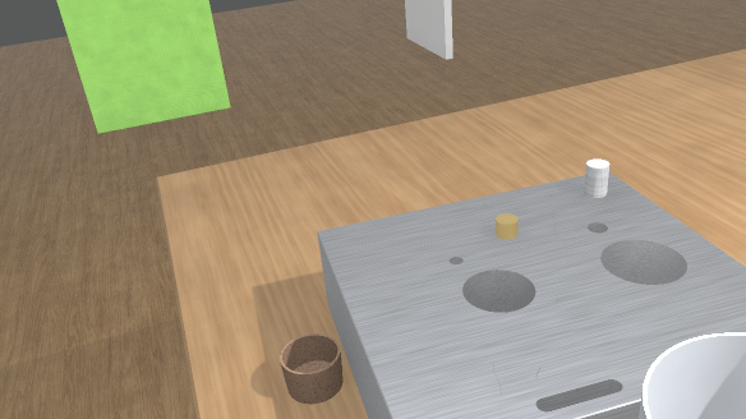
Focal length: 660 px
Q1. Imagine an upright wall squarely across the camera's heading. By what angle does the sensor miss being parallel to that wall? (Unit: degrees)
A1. ~29°

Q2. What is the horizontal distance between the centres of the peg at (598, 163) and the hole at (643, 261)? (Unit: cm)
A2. ~7.5 cm

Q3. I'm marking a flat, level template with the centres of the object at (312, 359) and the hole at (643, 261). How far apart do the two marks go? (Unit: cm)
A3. ~17.2 cm

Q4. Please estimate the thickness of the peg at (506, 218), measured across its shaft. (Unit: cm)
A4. ~1.2 cm

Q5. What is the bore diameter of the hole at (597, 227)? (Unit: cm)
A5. ~1.1 cm

